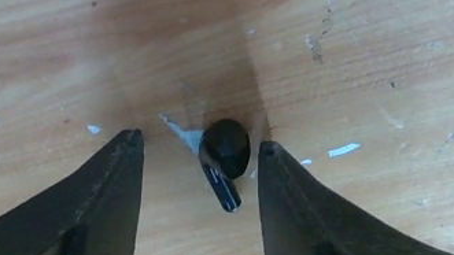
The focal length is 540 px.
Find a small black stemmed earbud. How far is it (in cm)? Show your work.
Location: (225, 146)
Endpoints: (199, 159), (245, 169)
Apparent size = sqrt((245 - 199)**2 + (169 - 159)**2) = 47 px
Physical size ~ 1.3 cm
Depth = focal length * physical size / apparent size = 540 * 1.3 / 47 = 14.9 cm
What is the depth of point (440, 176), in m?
0.152
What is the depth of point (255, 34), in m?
0.135
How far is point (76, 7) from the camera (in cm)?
13.4
